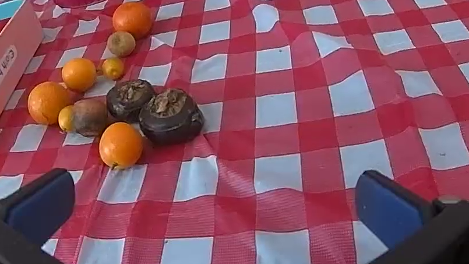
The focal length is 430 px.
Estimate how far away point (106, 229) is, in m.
0.252
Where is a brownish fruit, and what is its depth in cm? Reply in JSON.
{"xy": [89, 118], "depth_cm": 31.7}
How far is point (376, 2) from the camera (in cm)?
39.1
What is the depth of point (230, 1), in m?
0.454
